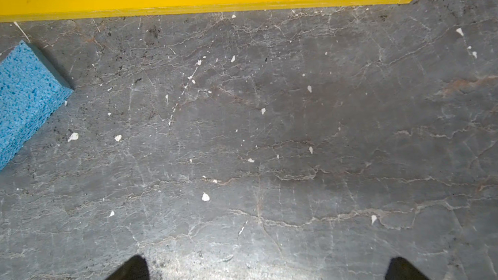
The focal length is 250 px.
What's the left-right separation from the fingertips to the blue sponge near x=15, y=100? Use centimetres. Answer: 27.3 cm left.
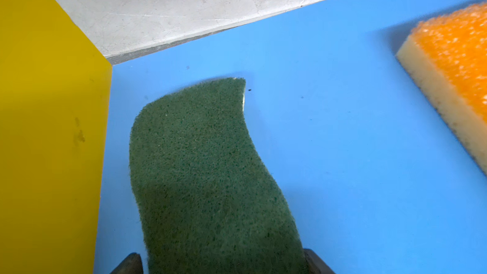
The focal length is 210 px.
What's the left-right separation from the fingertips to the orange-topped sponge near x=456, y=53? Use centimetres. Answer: 11.5 cm right.
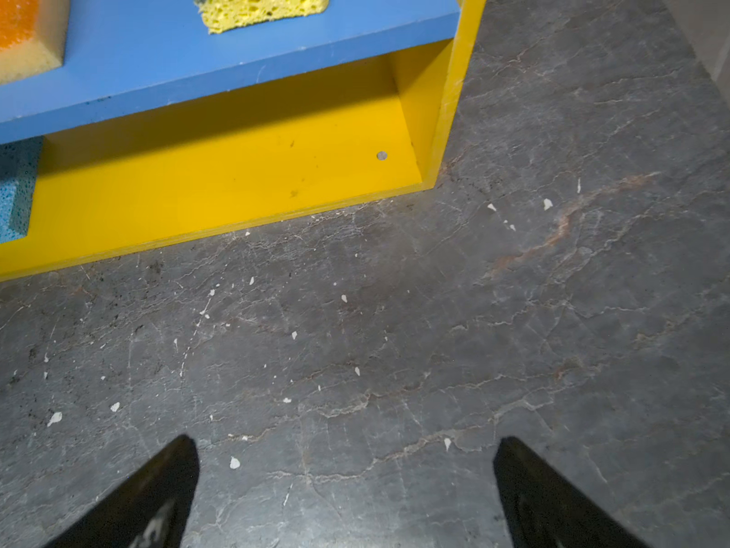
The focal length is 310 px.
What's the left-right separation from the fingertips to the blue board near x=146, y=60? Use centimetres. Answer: 11.2 cm left.
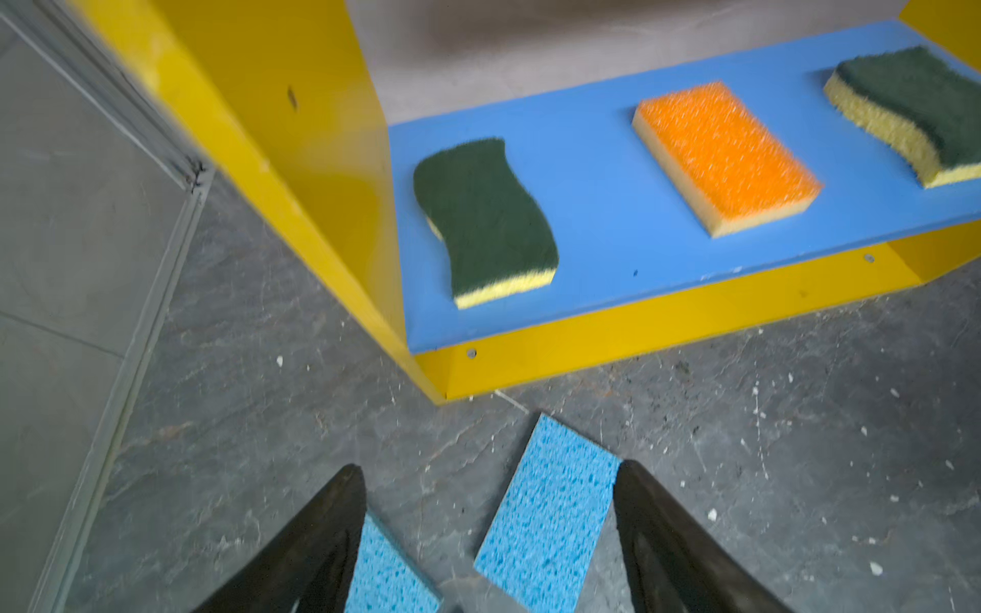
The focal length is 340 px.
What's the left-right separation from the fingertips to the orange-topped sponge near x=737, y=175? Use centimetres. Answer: 16.3 cm right.
